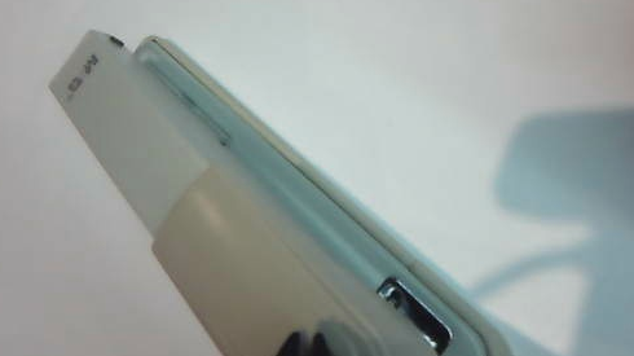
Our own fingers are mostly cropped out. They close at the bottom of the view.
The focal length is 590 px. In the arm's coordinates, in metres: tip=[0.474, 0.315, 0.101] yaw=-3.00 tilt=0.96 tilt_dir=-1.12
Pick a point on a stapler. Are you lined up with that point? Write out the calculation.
Stapler: pixel (291, 259)
Where the gripper would land, going straight down: (336, 342)
Offset right in the image ≈ -0.011 m
Offset up in the image ≈ 0.015 m
Image right, in the arm's axes = (cos(yaw), sin(yaw)) = (cos(-3.00), sin(-3.00)) = (-0.990, -0.141)
Image up, in the arm's axes = (-sin(yaw), cos(yaw)) = (0.141, -0.990)
Move = offset right × image right + offset up × image up = -0.011 × (-0.990, -0.141) + 0.015 × (0.141, -0.990) = (0.013, -0.013) m
Target = tip + move = (0.474, 0.315) + (0.013, -0.013) = (0.487, 0.302) m
Distance to move = √(0.013² + (-0.013)²) = 0.018 m
Lined up (within 0.02 m)? 0.018 < 0.02, so yes
